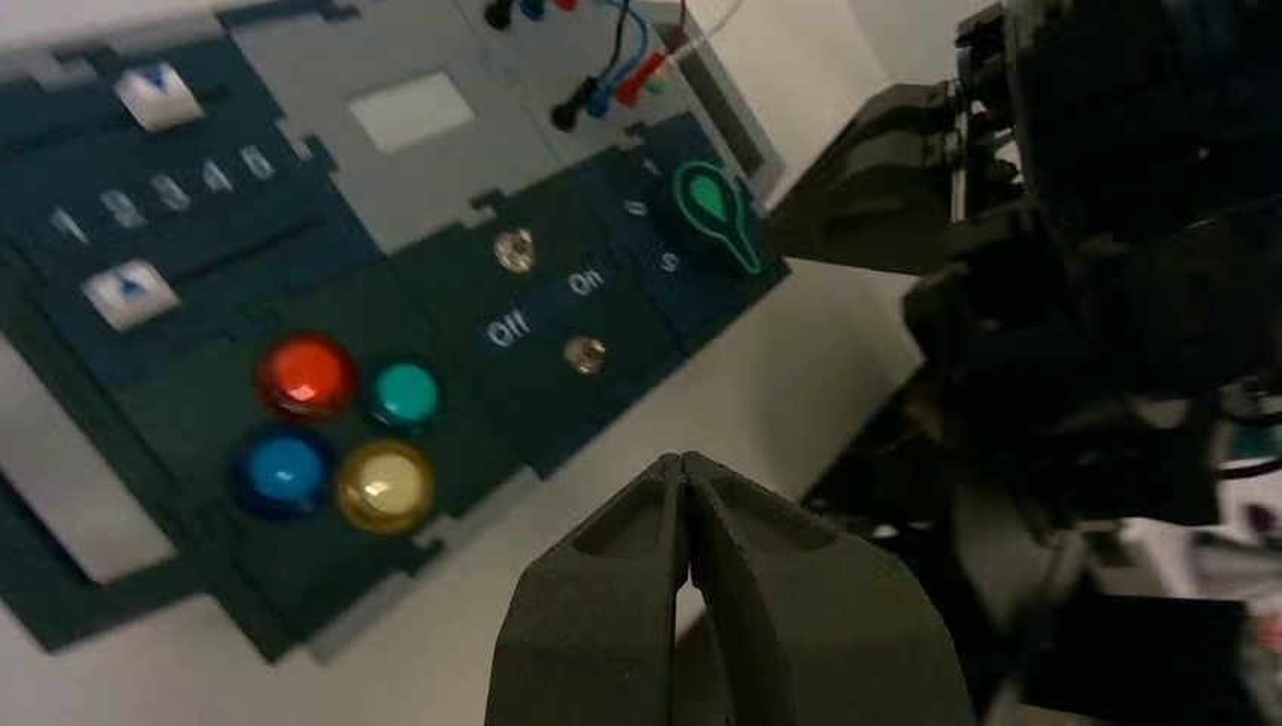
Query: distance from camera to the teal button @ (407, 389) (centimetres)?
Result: 24.1
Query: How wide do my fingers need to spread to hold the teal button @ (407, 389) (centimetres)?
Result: 2.2
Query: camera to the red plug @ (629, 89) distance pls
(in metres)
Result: 0.339
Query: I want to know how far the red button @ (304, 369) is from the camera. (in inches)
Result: 8.8
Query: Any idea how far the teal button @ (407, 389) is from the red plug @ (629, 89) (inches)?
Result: 7.8
